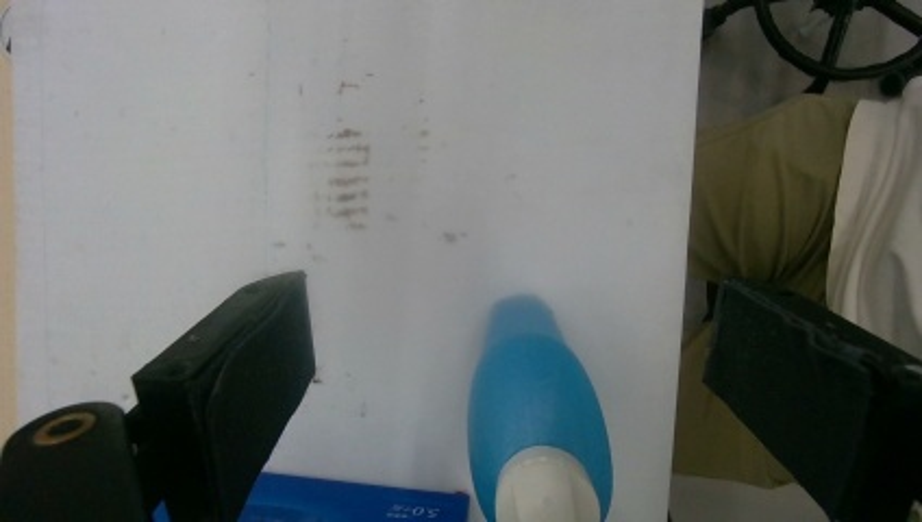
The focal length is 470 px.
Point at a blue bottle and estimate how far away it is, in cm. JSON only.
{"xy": [540, 451], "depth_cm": 15.7}
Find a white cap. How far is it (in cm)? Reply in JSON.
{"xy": [546, 494], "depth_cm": 14.4}
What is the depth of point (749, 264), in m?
0.46
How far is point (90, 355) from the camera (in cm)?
36.6
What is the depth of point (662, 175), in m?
0.32
